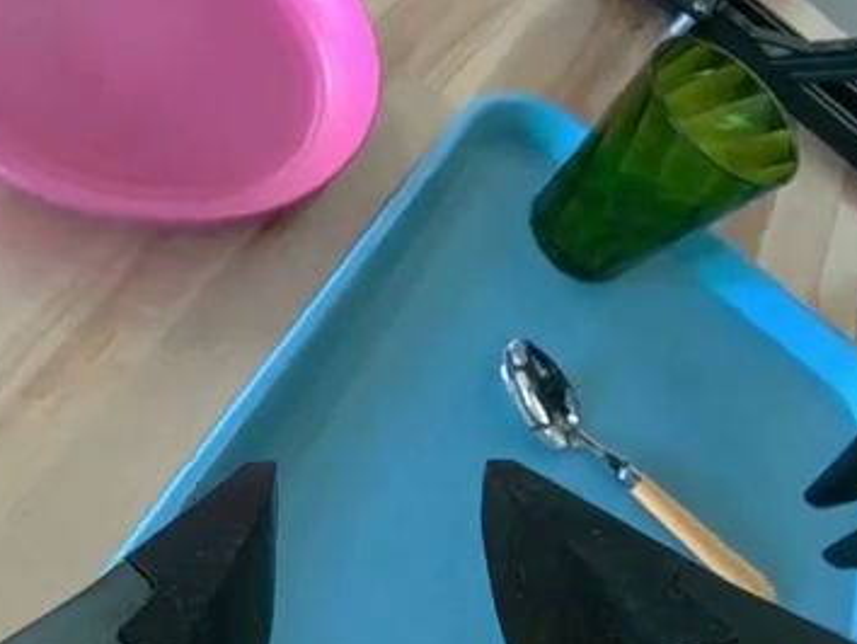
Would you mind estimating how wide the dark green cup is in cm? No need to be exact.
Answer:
8
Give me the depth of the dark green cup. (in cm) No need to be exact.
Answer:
36
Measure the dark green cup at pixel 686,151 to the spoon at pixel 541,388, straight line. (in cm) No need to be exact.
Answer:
13
